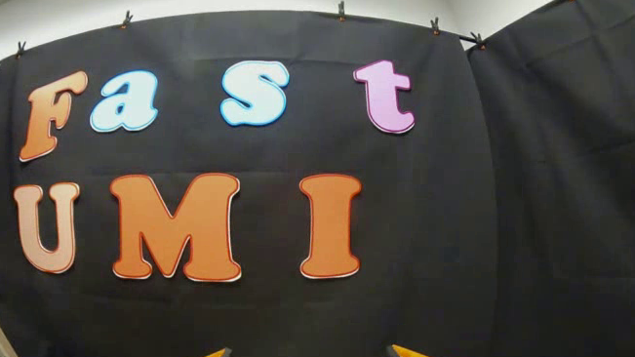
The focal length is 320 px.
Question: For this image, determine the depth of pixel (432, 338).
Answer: 83.4 cm

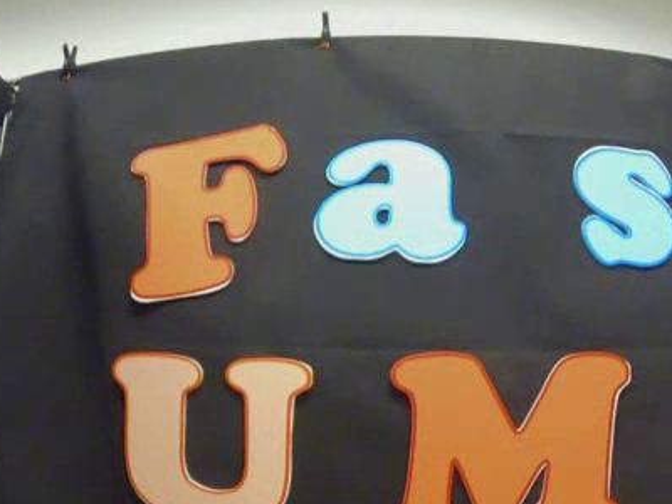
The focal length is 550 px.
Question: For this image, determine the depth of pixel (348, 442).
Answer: 68.9 cm

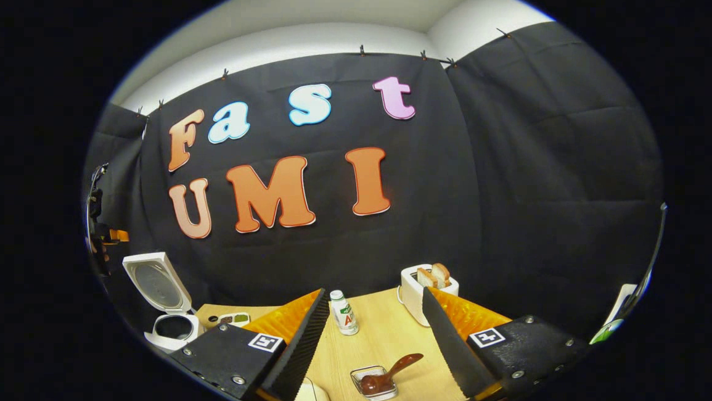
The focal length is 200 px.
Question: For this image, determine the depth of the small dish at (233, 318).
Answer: 61.6 cm

